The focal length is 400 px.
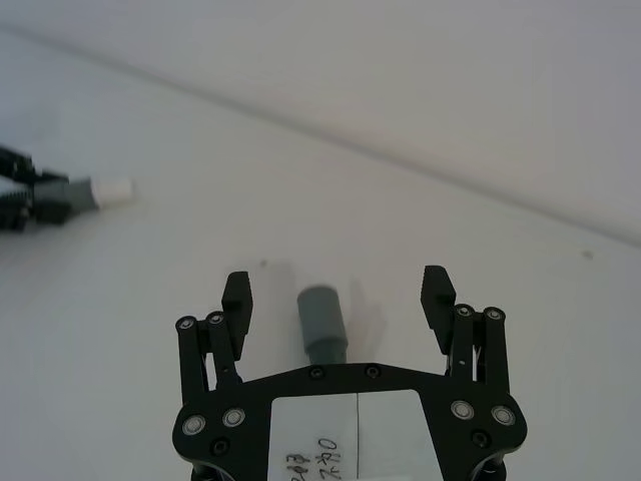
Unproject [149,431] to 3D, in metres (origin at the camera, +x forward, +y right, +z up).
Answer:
(0.242, -0.104, -0.118)

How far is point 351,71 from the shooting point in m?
0.372

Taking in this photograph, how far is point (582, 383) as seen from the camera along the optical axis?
0.269 metres

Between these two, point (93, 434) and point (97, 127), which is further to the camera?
point (97, 127)

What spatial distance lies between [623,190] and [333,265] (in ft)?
0.879

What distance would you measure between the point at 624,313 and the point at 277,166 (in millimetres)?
319

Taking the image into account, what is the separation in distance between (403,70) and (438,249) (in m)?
0.162

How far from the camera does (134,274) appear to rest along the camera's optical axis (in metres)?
0.311

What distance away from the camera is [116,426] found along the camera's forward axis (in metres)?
0.244

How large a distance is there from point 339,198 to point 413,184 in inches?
2.98

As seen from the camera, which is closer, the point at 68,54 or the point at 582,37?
the point at 582,37

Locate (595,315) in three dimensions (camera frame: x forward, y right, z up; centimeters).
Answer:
(29.9, 21.2, -5.7)

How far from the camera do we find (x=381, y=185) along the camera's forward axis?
0.382 metres

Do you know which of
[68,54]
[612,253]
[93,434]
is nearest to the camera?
[93,434]

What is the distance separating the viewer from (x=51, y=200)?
1.057 ft

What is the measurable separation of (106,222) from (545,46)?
38.3 centimetres

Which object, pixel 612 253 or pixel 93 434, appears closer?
pixel 93 434

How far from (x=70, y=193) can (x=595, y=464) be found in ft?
1.402

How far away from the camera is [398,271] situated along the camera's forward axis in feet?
1.046

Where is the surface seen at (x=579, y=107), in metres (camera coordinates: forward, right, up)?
(0.318, 0.212, 0.108)

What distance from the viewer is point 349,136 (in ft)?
1.369

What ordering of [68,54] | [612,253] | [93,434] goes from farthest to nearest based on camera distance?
[68,54] > [612,253] > [93,434]

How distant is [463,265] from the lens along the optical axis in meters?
0.325
